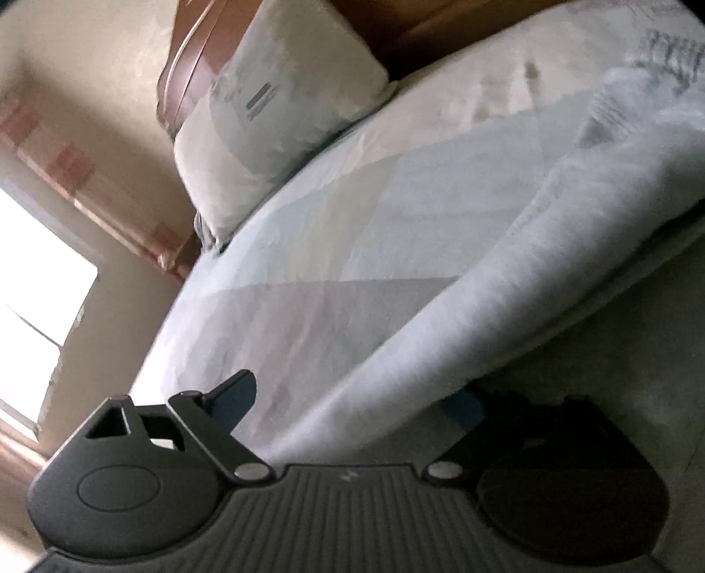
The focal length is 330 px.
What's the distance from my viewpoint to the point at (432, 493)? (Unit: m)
Roughly 0.052m.
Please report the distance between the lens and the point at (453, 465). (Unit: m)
Around 0.061m.
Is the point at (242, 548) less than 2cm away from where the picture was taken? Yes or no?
no
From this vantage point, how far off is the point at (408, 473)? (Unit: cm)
Approximately 6.0cm.
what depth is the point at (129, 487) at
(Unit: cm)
About 4.7cm.
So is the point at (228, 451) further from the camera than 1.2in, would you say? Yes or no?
yes
